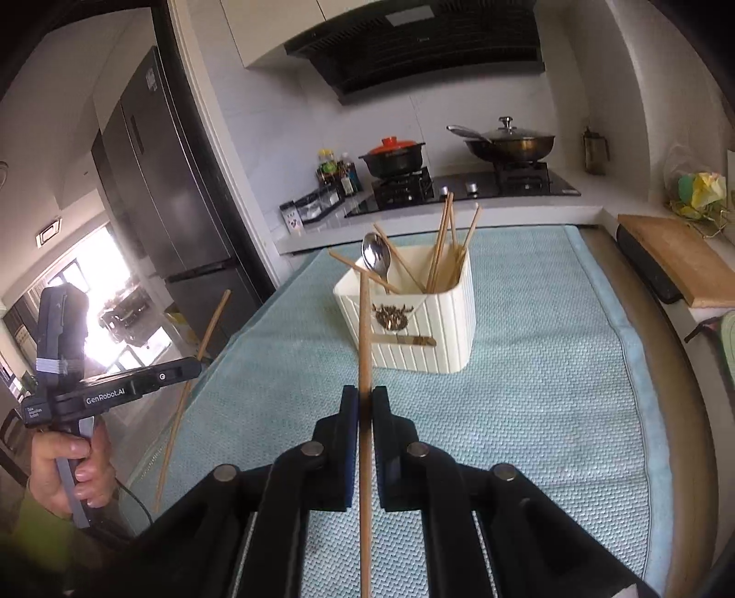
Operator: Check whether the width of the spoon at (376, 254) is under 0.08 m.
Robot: Yep.
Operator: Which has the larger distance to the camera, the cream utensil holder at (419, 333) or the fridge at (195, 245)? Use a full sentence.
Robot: Of the cream utensil holder at (419, 333) and the fridge at (195, 245), the more distant from the viewpoint is the fridge.
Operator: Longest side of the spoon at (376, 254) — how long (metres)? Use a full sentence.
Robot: From one end to the other, the spoon at (376, 254) is roughly 0.06 m.
